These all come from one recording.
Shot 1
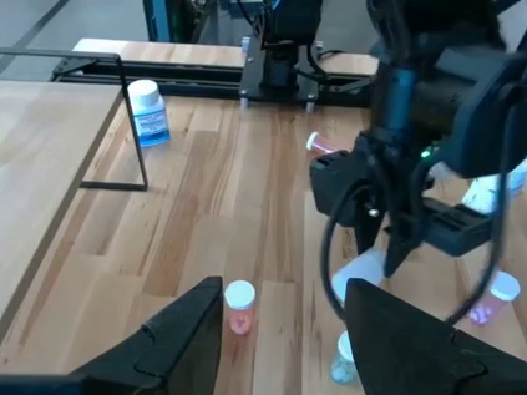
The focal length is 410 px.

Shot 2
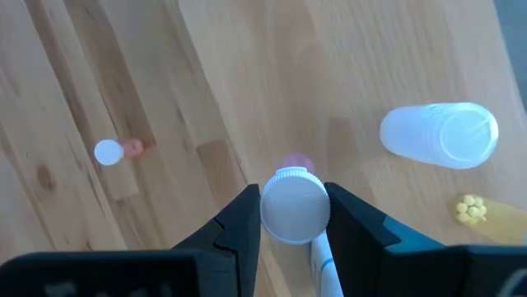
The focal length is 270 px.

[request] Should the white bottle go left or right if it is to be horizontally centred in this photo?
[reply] Left.
